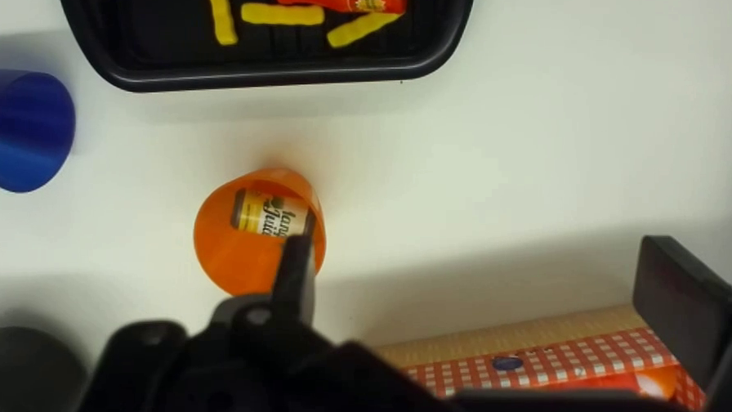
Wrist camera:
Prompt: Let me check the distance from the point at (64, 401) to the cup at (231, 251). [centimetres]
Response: 17.6 cm or so.

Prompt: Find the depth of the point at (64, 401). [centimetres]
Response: 42.3 cm from the camera.

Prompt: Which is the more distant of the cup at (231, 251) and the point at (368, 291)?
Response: The point at (368, 291) is farther.

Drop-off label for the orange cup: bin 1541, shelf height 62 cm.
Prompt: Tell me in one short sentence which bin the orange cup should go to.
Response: The orange cup should go to bin 1541.

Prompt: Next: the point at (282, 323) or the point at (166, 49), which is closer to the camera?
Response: The point at (282, 323), I think.

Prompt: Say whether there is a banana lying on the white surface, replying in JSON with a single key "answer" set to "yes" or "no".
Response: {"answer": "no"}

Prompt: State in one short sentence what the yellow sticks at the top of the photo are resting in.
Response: The yellow sticks are in the black tray.

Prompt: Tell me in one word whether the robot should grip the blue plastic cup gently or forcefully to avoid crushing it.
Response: Gently

